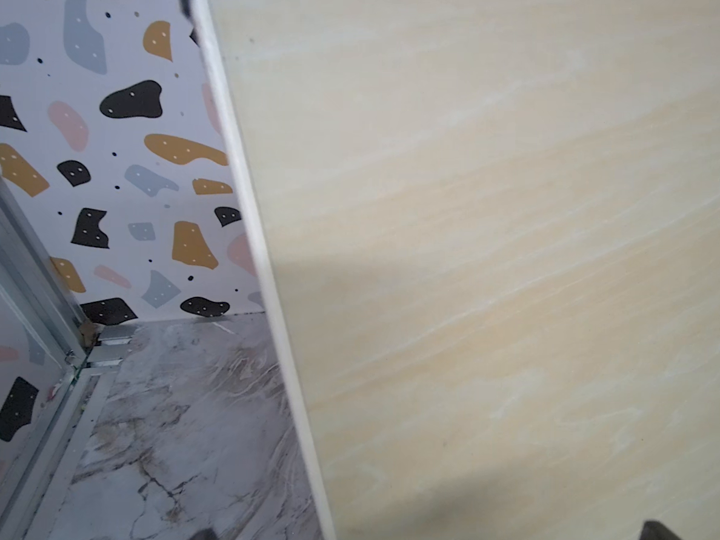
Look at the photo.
Taking depth into account, what's the distance between the surface at column 535, row 445 and the surface at column 680, row 48? Answer in a sentence.
That's roughly 13.2 cm.
Depth reading at the surface at column 268, row 408? Tell me briefly.
Maybe 37.6 cm.
Give me the depth of the surface at column 256, row 139. Answer in a sentence.
It's roughly 9.2 cm from the lens.
Give the 3D distance separating the surface at column 256, row 139 and the surface at column 236, row 312. Tell me briefly.
Somewhere around 42.2 cm.
camera distance: the surface at column 236, row 312 less than the surface at column 385, row 265?
no
Assess if the surface at column 535, row 445 is at a larger distance from the camera than the surface at column 145, row 0.
no
